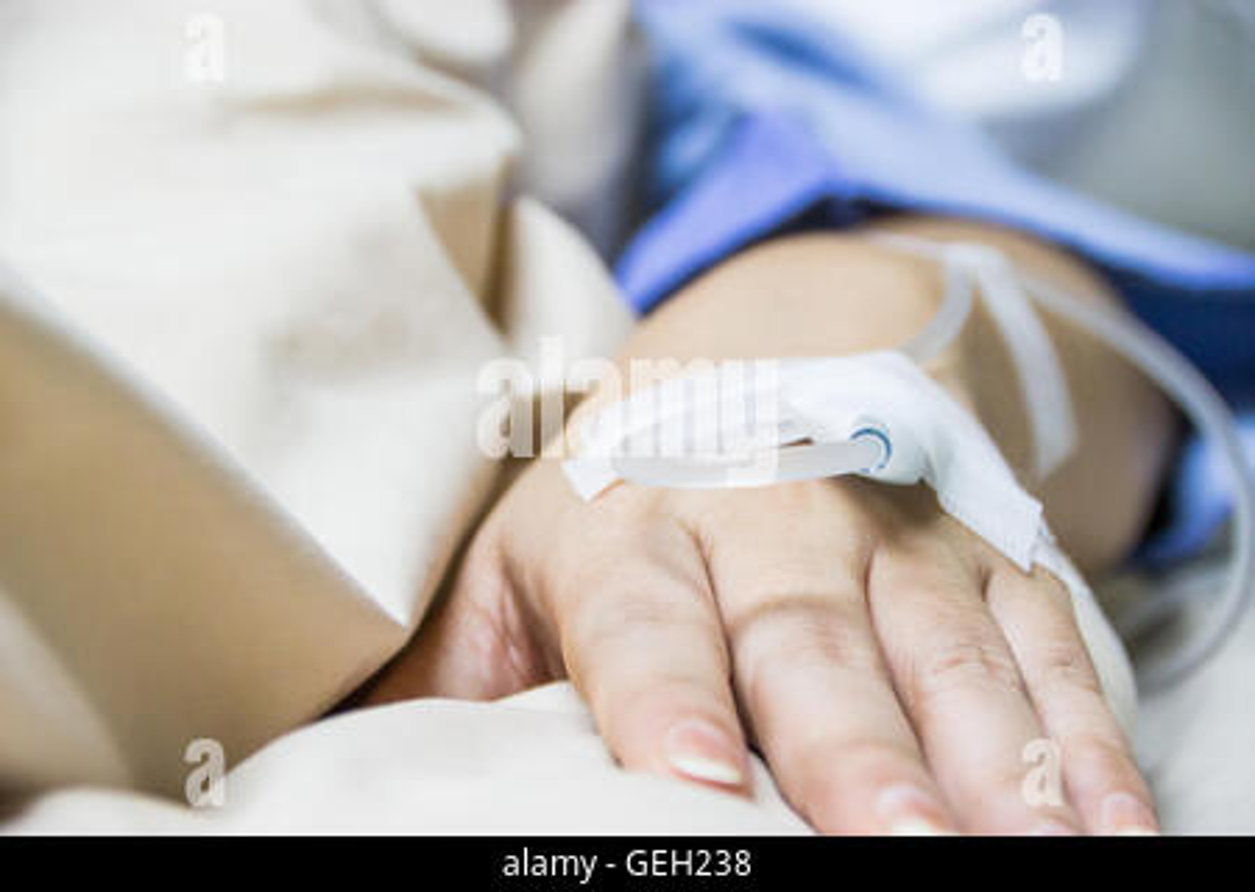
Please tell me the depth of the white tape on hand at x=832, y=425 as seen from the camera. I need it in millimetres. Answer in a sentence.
The white tape on hand at x=832, y=425 sits about 304 mm away.
